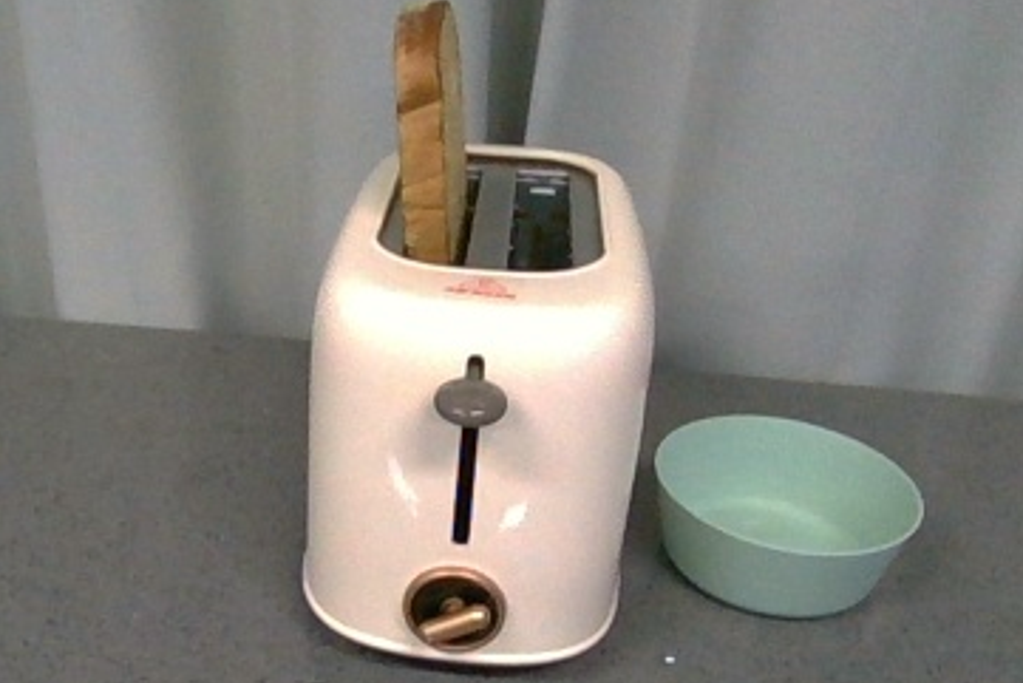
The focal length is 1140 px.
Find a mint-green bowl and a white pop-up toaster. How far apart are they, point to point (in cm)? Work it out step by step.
Mint-green bowl: at (792, 517), depth ≈ 56.9 cm
White pop-up toaster: at (477, 389), depth ≈ 36.7 cm
Offset in the image plane ≈ 18.6 cm
Depth offset = 56.9 - 36.7 = 20.2 cm
Straight-line distance = sqrt(offset in the image plane^2 + depth offset^2) = sqrt(18.6^2 + 20.2^2) = 27.5 cm
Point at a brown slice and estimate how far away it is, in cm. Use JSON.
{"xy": [426, 52], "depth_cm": 41.6}
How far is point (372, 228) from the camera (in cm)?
44.3
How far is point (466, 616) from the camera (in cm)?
42.2
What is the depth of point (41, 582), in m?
0.517
